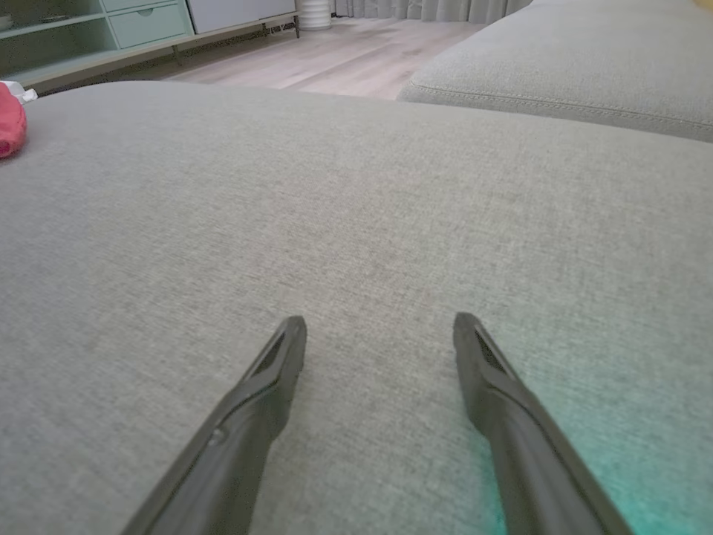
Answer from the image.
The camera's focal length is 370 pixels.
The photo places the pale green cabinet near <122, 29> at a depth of 184 cm.
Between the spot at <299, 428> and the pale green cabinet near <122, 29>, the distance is 238 cm.
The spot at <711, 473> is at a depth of 7 cm.
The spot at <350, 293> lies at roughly 12 cm from the camera.
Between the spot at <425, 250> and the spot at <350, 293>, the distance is 4 cm.
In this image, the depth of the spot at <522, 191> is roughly 16 cm.
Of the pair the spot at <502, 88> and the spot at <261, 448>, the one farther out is the spot at <502, 88>.
